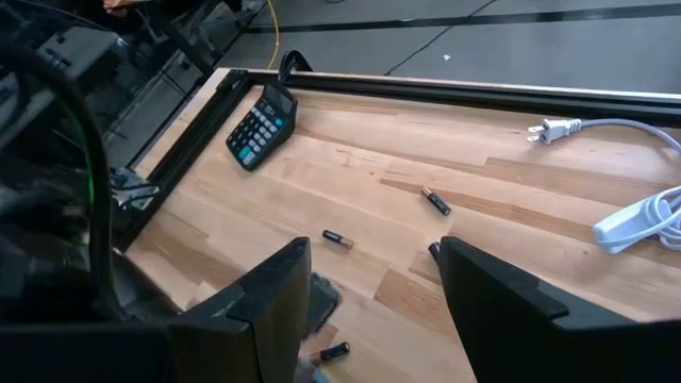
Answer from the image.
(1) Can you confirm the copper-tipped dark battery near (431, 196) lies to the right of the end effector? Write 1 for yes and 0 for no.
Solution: 1
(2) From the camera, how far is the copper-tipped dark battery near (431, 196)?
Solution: It's 0.400 m away.
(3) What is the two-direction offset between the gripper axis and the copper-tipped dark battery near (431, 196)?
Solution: It's 0.087 m to the right and 0.089 m down.
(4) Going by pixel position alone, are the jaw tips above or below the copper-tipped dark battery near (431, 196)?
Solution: In the 2D image, the jaw tips are below the copper-tipped dark battery near (431, 196).
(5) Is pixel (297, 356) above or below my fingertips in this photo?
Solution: Pixel (297, 356) appears below the fingertips in the photo.
